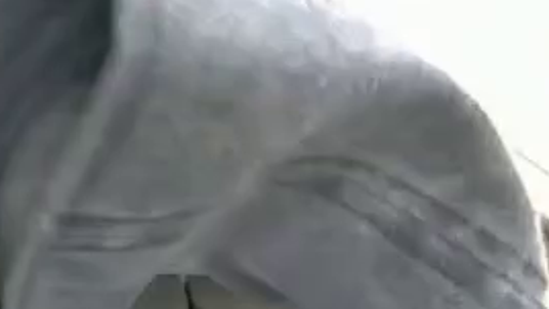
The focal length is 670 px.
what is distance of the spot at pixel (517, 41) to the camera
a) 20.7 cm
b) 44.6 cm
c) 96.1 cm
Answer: b
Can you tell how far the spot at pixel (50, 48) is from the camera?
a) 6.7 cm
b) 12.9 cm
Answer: b
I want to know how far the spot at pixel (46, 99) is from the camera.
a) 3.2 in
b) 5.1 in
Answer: b
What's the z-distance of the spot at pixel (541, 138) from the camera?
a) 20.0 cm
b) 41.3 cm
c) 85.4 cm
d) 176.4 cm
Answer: b
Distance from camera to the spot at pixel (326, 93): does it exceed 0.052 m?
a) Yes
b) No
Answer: a
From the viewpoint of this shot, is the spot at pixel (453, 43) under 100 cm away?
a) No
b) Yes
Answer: b
